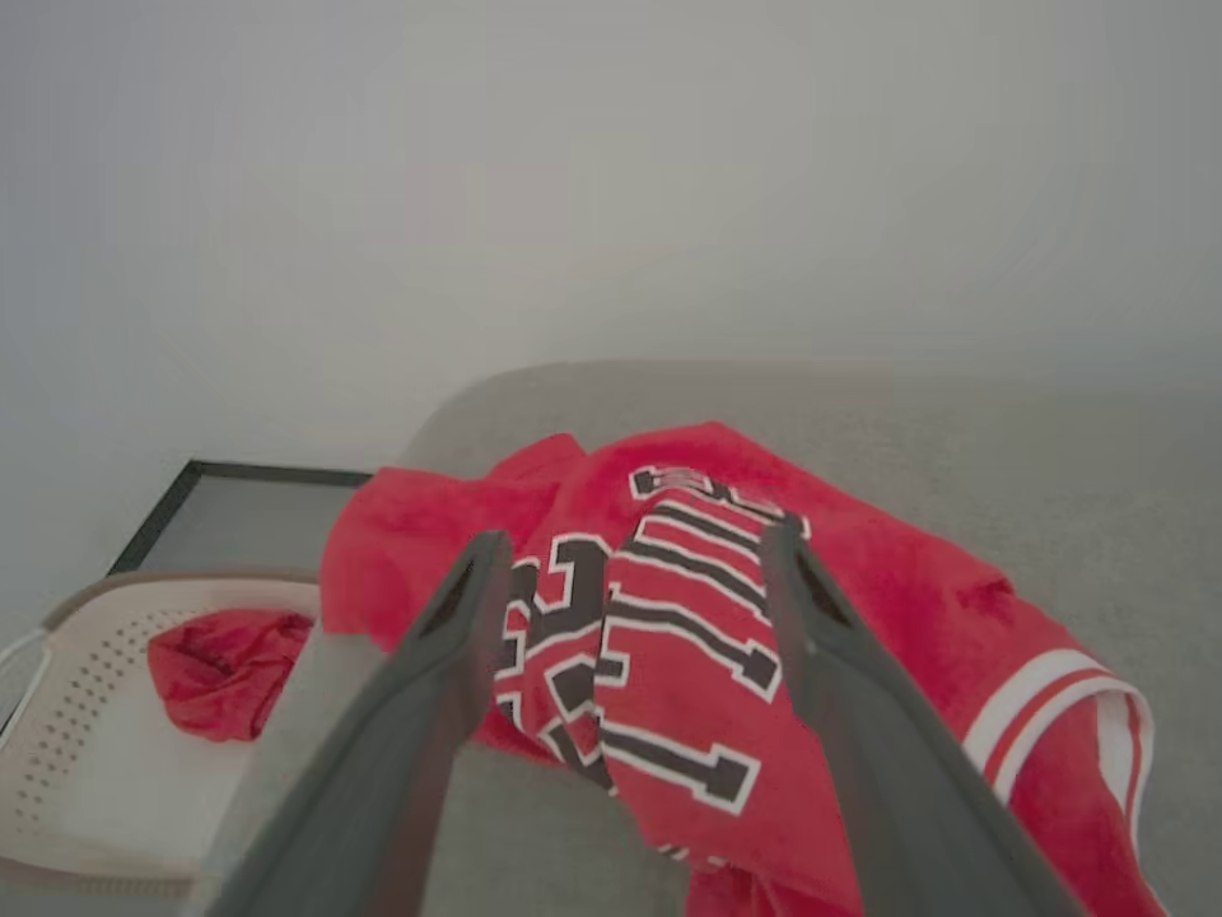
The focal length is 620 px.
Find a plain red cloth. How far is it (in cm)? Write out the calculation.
Location: (217, 668)
Edges: (230, 609), (230, 741)
Size in pixels = 741 - 609 = 132 px
Actual size ~ 11.3 cm
Distance = focal length * actual size / size in pixels = 620 * 11.3 / 132 = 53.1 cm
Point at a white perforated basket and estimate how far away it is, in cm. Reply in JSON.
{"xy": [64, 766], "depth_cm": 49.7}
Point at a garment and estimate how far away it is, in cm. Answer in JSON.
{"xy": [915, 613], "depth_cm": 20.4}
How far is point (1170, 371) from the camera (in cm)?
51.5
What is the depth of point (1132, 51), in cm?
36.3
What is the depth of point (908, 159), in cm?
42.8
